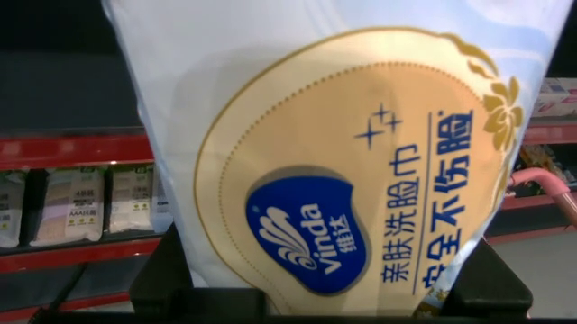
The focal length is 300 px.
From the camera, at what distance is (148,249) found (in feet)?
2.137

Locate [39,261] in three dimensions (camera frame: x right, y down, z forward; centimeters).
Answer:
(-52.3, 21.3, 61.7)

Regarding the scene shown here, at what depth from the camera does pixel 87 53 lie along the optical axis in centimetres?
39.6

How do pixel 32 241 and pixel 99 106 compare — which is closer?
pixel 99 106

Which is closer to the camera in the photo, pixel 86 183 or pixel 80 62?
pixel 80 62

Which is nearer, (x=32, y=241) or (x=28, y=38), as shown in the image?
(x=28, y=38)

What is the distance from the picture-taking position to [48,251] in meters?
0.615

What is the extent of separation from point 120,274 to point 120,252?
0.343 meters

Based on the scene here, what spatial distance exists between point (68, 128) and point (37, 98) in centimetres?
6.1

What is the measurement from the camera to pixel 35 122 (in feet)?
1.106

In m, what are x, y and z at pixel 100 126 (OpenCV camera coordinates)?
(-0.223, -0.041, 0.350)

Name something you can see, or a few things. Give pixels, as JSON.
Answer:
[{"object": "white pack", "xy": [334, 116]}]

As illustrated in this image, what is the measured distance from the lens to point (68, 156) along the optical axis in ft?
1.137

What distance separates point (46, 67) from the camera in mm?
376

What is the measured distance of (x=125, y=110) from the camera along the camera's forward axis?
0.366 m

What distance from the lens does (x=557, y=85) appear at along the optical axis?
20.40 inches

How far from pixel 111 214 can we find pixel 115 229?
0.121 ft

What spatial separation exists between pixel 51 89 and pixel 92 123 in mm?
74
